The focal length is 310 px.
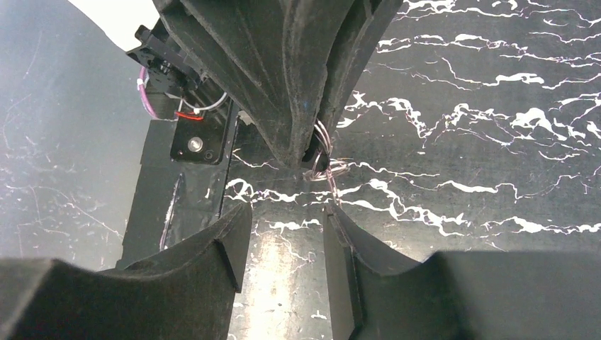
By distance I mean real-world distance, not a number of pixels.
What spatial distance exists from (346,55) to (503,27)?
41.2 centimetres

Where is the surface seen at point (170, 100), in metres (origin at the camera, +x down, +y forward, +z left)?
(-0.102, 0.428, 0.183)

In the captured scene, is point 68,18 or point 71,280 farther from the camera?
point 68,18

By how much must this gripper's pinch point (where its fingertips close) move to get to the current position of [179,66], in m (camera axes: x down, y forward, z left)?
(-0.120, 0.144, 0.108)

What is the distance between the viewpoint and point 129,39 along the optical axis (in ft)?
0.93

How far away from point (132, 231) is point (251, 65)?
36.3cm

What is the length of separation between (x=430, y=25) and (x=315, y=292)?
36.6 cm

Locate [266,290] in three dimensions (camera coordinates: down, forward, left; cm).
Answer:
(13.3, 34.6, 3.9)

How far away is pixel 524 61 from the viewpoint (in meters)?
0.37

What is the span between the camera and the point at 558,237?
0.32 m

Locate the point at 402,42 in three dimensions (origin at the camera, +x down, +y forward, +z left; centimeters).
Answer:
(-17.2, 40.2, -13.3)

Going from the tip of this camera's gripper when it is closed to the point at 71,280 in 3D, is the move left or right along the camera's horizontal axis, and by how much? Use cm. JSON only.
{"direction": "left", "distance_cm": 2.0}

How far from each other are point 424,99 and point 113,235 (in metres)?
0.43

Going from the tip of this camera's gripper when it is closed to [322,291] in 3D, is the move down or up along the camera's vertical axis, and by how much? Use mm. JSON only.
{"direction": "down", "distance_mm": 113}

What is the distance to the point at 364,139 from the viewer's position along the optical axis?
375mm

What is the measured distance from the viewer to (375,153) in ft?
1.21

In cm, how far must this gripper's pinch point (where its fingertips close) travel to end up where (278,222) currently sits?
21.9

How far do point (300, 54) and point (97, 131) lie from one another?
1.511 ft

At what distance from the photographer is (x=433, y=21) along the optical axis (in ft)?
1.32

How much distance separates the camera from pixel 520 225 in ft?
1.07

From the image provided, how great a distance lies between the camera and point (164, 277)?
0.188 feet

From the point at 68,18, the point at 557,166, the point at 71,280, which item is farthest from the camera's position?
the point at 68,18

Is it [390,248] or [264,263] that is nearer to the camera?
[390,248]

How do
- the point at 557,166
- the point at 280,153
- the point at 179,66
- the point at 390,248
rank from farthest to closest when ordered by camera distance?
the point at 557,166 > the point at 179,66 > the point at 280,153 > the point at 390,248

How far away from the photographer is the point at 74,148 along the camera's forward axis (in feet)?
1.41

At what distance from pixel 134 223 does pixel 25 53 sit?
1.182 feet

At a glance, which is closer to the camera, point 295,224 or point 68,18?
point 295,224
